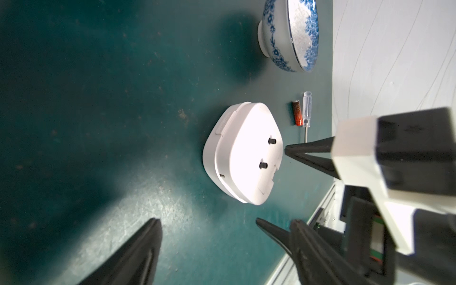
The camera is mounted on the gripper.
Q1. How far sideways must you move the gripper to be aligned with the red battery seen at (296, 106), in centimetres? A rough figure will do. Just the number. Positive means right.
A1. +14

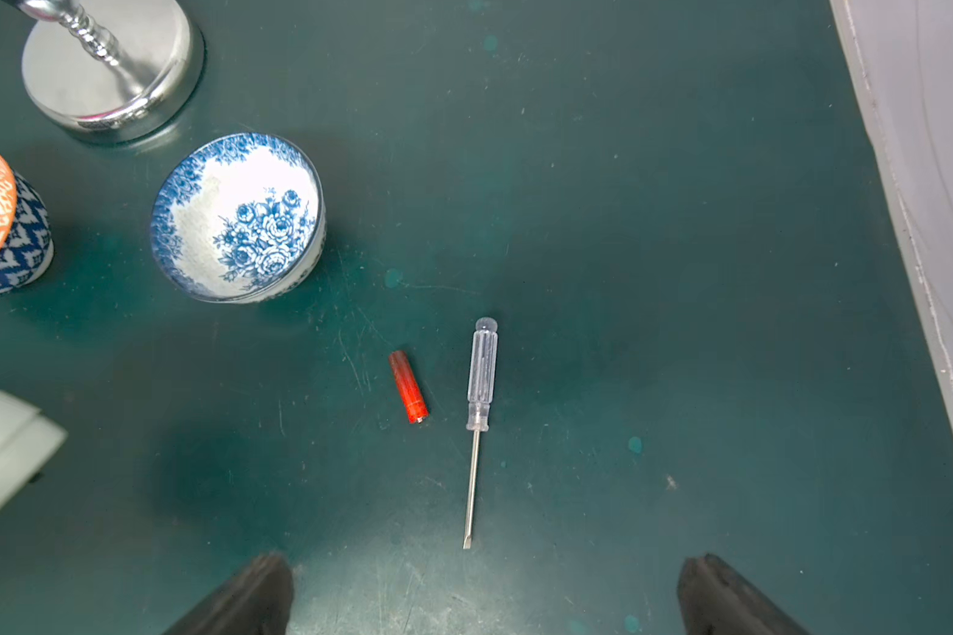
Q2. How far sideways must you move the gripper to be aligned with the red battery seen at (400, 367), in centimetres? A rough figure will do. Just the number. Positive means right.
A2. -6

